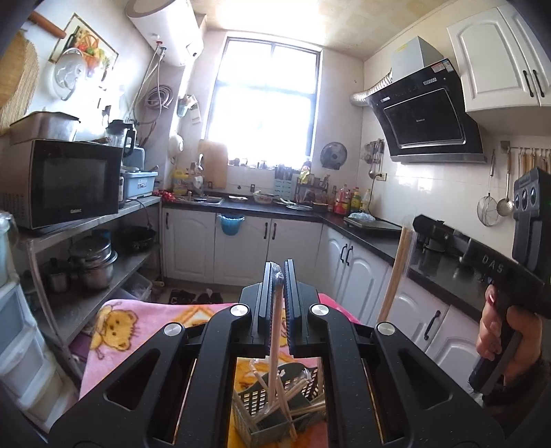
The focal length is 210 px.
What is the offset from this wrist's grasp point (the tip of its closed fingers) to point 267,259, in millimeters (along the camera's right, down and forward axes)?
(-55, 276, 1510)

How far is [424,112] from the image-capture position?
951 millimetres

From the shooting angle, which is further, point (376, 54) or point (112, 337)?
point (376, 54)

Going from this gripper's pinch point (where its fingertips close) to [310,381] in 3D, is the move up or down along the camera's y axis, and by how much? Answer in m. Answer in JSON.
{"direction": "down", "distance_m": 0.257}

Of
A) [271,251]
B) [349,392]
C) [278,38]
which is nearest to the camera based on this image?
[349,392]

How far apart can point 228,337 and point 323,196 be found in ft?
6.780

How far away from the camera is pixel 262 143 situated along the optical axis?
2091mm

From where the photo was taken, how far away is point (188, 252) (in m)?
1.535

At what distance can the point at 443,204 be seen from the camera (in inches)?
41.47

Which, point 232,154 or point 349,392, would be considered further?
point 232,154

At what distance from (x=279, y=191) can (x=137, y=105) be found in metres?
1.544

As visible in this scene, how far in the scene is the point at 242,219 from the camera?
144.7 centimetres

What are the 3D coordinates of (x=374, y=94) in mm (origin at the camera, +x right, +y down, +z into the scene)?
(736, -927, 1244)

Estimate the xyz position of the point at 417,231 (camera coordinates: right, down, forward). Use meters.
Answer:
(0.139, 0.012, 0.174)

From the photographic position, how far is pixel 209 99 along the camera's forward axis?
183.4cm

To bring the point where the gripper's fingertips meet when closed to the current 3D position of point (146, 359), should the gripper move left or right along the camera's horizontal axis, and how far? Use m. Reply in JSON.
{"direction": "left", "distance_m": 0.042}

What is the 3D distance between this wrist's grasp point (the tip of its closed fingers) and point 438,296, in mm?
732

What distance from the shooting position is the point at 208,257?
1566 mm

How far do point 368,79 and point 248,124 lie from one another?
1516 mm

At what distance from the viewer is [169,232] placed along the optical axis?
1.480m

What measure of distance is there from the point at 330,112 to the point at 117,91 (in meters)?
2.014

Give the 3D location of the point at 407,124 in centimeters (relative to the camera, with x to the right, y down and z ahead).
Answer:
(93.2, -66.4, 116.7)

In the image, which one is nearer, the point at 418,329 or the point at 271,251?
the point at 418,329

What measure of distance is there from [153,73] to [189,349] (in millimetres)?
1928

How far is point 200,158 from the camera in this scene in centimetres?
163.4

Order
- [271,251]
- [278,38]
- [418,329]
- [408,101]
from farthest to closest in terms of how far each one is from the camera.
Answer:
[278,38] > [271,251] > [408,101] > [418,329]

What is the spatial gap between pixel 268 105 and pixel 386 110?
125.4cm
